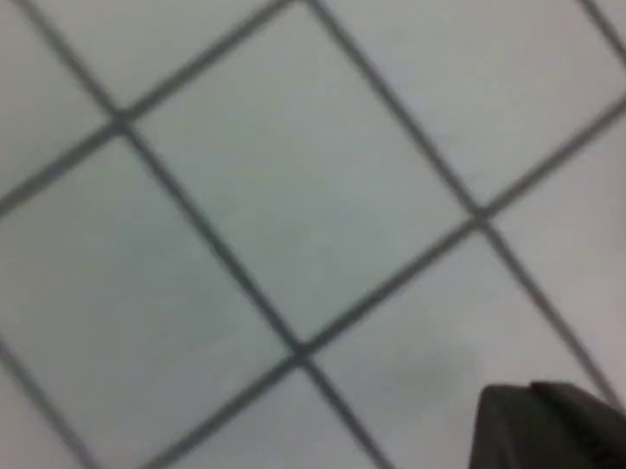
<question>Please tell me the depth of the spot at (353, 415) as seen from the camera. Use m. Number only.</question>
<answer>0.135</answer>
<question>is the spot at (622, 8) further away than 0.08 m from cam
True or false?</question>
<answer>True.</answer>
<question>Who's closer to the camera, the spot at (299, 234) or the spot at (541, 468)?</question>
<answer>spot at (541, 468)</answer>
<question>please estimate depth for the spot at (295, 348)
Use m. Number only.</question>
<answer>0.133</answer>
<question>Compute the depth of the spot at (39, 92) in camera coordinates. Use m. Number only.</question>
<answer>0.126</answer>
